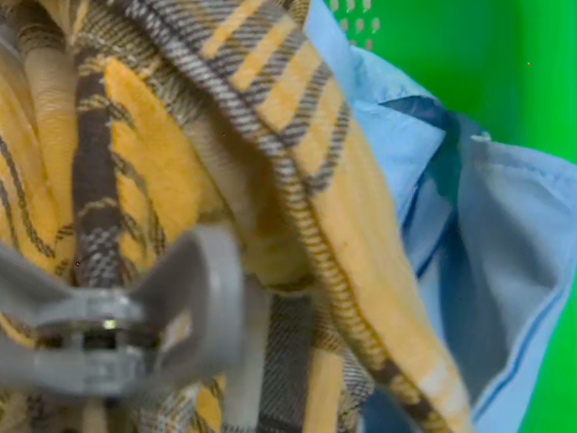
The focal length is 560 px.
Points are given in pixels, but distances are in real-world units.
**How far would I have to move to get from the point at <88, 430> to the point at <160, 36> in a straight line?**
5.7 centimetres

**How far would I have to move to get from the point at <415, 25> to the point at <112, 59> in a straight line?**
22.1 centimetres

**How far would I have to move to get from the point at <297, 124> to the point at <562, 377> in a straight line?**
11.4 centimetres

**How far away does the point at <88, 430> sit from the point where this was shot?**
7.4 centimetres

